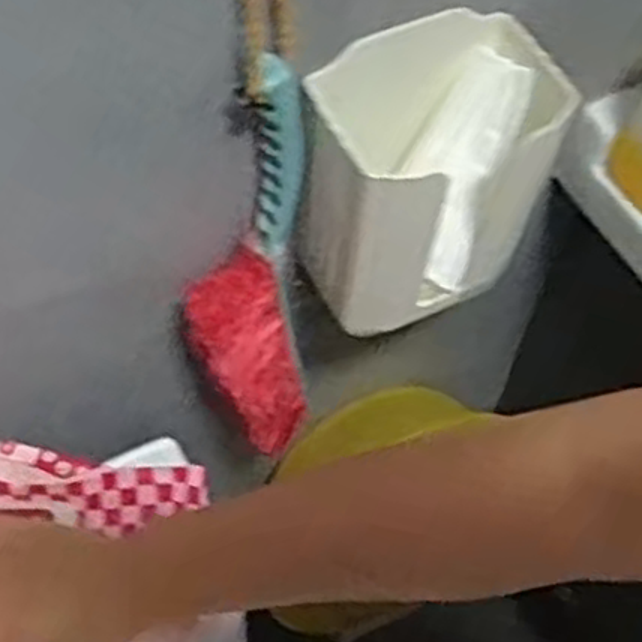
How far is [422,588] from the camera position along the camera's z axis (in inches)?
17.52

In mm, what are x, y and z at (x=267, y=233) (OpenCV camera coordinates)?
(-33, -54, 648)

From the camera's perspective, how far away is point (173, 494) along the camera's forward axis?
24.33 inches

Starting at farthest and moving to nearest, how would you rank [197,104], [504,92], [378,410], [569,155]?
[378,410] > [569,155] > [504,92] > [197,104]

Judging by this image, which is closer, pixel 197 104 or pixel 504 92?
pixel 197 104

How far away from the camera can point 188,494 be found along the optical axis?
620 mm

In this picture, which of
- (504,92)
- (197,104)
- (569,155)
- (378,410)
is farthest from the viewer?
(378,410)

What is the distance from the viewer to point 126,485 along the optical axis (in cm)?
61.5

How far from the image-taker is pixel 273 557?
45.1 cm

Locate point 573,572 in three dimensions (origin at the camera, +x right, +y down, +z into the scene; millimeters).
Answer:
(104, 103, 423)

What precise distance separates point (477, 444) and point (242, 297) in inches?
10.45

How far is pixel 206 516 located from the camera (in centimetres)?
45.9

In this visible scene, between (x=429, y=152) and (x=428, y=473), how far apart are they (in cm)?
30.1

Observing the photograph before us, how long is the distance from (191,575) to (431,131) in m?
0.340

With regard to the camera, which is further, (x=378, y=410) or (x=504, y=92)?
(x=378, y=410)

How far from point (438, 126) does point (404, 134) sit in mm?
22

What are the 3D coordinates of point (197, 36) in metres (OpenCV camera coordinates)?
(-0.063, -0.144, 0.533)

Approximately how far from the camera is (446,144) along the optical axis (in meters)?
0.673

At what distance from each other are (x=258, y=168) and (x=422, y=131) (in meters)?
0.119

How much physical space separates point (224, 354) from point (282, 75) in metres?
0.207

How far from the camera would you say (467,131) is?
667 mm

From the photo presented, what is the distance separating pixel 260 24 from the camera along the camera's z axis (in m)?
0.524
